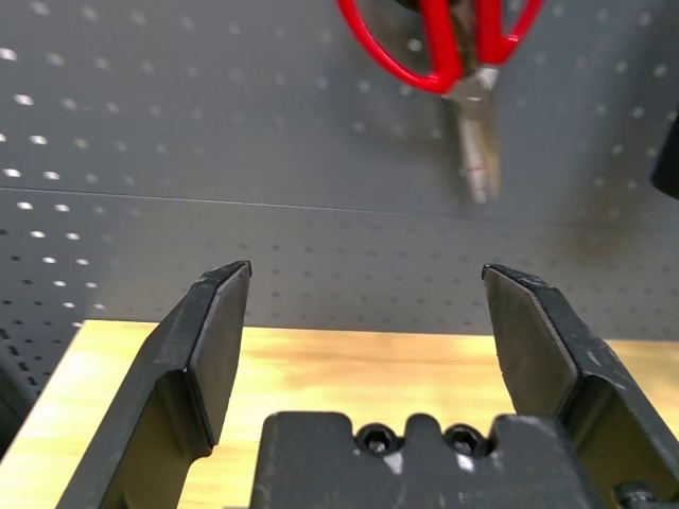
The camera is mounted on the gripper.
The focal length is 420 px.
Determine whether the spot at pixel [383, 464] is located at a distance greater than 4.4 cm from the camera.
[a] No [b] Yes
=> b
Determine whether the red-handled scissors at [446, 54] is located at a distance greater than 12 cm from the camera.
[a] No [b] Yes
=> b
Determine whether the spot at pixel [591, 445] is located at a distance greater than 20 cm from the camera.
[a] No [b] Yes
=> a
